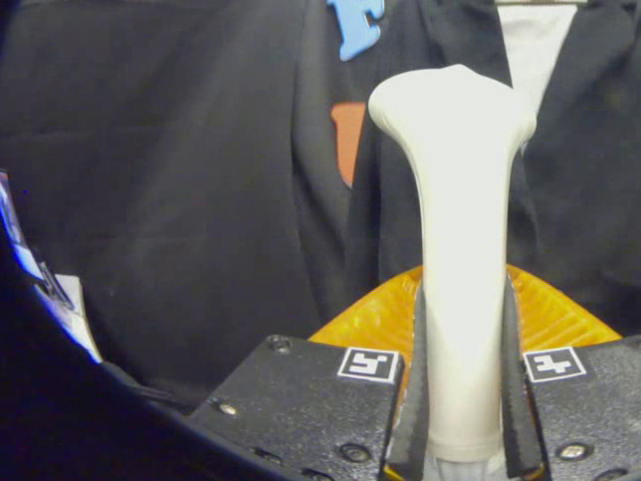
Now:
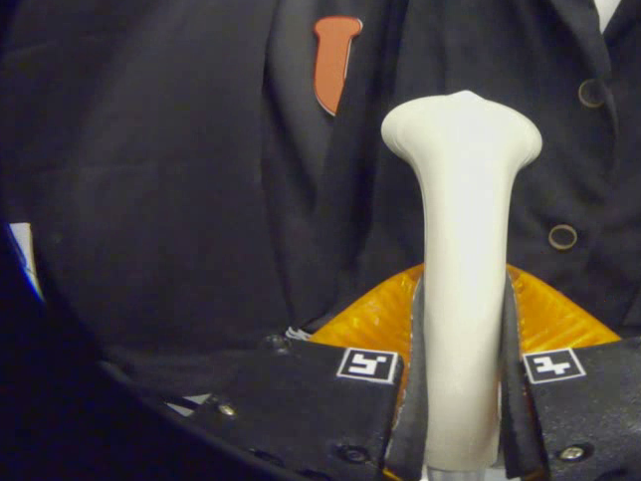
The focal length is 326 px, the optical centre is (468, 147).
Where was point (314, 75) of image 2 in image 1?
[336, 157]
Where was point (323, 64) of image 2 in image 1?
[343, 148]
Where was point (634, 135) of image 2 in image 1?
[557, 223]
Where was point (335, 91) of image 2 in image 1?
[350, 167]
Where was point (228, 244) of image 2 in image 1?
[274, 303]
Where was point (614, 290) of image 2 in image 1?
hidden
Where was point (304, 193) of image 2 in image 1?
[340, 257]
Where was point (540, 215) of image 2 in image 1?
hidden
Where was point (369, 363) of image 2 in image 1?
on the gripper
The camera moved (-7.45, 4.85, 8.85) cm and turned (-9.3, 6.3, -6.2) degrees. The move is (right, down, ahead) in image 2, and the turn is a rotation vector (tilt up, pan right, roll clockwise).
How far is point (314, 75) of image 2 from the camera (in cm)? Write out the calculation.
Same point in image 1: (336, 157)
Lens distortion: too large to triangulate
Depth ≈ 77.4 cm
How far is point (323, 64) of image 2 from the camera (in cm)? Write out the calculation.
Same point in image 1: (343, 148)
Lens distortion: too large to triangulate
Depth ≈ 76.5 cm
